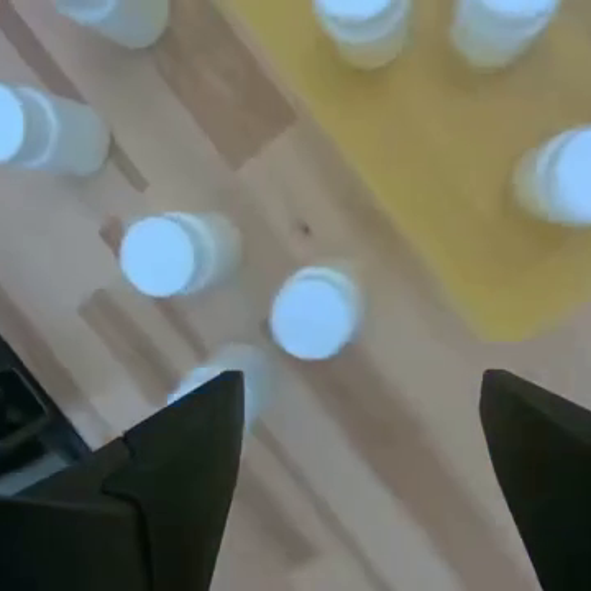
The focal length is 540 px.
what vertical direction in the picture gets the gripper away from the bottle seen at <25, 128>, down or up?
down
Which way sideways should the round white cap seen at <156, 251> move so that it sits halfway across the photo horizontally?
right
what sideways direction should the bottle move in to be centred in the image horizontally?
right
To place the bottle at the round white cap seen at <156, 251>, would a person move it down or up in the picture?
down
